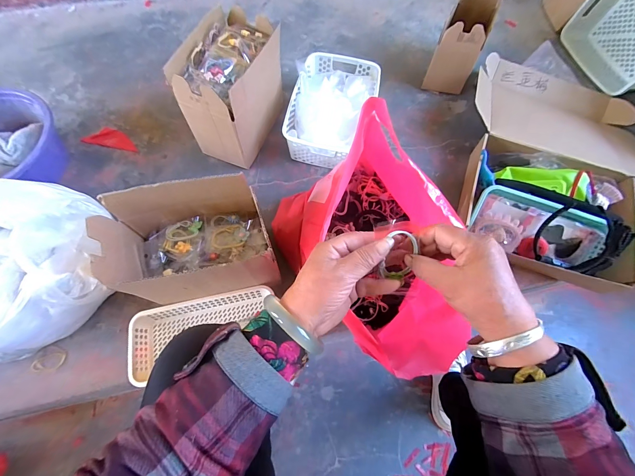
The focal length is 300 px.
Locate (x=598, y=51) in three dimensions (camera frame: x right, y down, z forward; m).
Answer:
(0.914, -0.606, 0.970)

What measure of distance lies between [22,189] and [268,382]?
597 millimetres

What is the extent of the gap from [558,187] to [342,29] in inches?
30.92

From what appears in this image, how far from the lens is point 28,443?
2.237 ft

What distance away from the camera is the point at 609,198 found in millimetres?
656

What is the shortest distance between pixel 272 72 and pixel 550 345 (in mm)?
684

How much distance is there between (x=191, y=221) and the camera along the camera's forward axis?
54.2 cm

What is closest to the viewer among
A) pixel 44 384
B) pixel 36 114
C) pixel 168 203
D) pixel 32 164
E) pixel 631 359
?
pixel 168 203

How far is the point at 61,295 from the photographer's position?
1.611 feet

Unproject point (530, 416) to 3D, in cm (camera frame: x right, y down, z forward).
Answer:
(16.1, 13.4, 22.5)

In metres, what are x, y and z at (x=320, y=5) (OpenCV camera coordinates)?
(0.009, -0.789, 1.011)

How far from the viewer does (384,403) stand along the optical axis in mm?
709

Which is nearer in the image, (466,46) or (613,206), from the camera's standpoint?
(613,206)

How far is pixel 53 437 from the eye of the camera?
27.73 inches

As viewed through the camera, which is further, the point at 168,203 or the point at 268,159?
the point at 268,159

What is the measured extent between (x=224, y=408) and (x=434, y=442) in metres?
0.640

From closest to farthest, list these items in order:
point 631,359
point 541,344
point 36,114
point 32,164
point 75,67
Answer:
point 541,344 < point 32,164 < point 36,114 < point 631,359 < point 75,67

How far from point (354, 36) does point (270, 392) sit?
1.059 m

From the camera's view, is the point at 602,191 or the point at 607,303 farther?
the point at 607,303

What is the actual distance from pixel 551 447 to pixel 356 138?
366 mm

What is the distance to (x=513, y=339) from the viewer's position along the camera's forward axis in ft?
0.761

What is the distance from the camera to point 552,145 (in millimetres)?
773

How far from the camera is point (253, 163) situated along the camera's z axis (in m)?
0.735
